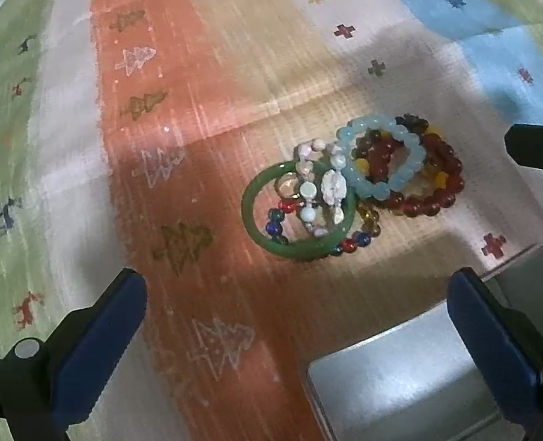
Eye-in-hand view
[INFO] depth order point (414, 388) vs point (169, 142) - farther: point (169, 142)
[INFO] point (414, 388) / point (187, 273) distance: 16 centimetres
[INFO] measured distance point (270, 324) to point (4, 346): 21 centimetres
[INFO] point (187, 273) range from camera: 23 centimetres
[INFO] which nearer point (16, 47) vs point (505, 223): point (505, 223)
[INFO] straight-line distance point (16, 47) to point (505, 223): 55 centimetres
[INFO] point (4, 346) depth from viewpoint: 22 centimetres
